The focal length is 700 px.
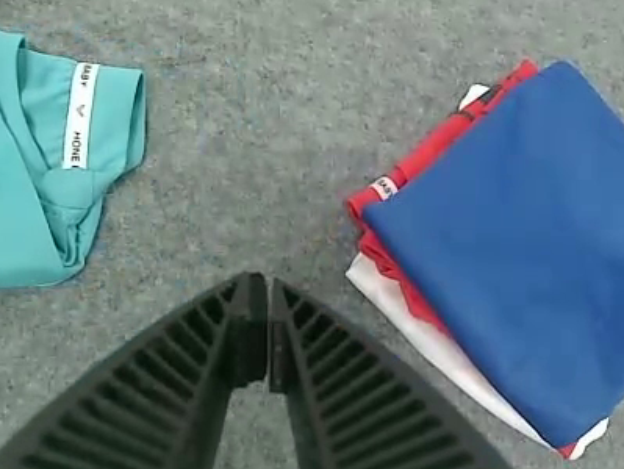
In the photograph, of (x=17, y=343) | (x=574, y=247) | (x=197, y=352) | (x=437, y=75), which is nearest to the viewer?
(x=197, y=352)

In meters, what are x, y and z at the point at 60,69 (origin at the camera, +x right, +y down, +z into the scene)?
(-0.115, -0.075, 0.318)

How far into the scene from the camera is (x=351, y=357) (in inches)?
4.47

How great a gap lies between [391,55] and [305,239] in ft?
0.463

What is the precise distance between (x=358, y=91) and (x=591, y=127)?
0.130 meters

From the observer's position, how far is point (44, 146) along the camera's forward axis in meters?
0.306

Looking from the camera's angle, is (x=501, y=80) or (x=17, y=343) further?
(x=501, y=80)

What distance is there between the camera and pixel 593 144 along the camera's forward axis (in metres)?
0.378

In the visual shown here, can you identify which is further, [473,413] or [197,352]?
[473,413]

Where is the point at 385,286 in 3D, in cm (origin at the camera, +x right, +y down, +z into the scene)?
(3.6, 2.6, 34.7)

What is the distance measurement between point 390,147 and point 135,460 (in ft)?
1.063

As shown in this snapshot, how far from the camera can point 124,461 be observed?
0.289ft

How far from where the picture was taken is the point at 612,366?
0.320 m

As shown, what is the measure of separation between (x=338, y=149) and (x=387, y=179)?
3.6cm

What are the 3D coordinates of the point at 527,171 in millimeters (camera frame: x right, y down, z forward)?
(111, -33, 360)

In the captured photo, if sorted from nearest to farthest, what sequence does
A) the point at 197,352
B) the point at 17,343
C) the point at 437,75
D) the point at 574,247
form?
the point at 197,352, the point at 17,343, the point at 574,247, the point at 437,75

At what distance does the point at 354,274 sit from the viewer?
34.9cm

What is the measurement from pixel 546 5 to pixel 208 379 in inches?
18.59

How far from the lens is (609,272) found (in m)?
0.352

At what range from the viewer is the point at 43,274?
289 mm

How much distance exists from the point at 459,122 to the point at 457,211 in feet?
0.248

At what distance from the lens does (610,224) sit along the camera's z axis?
36.2 cm
